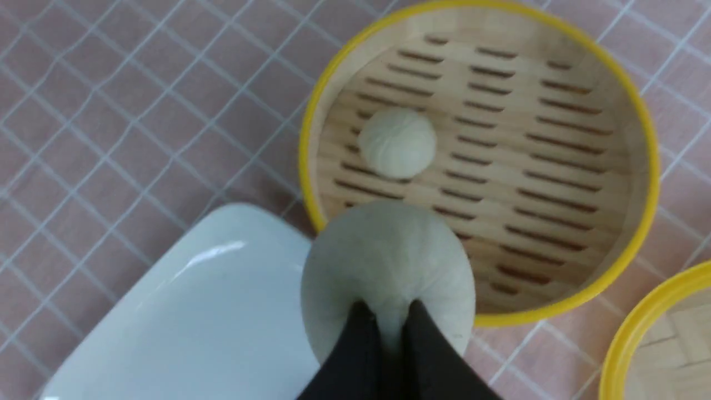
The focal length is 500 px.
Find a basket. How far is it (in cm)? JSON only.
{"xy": [539, 182], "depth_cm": 34.3}
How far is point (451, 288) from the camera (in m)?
0.120
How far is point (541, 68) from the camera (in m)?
0.359
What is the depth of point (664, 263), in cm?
35.1
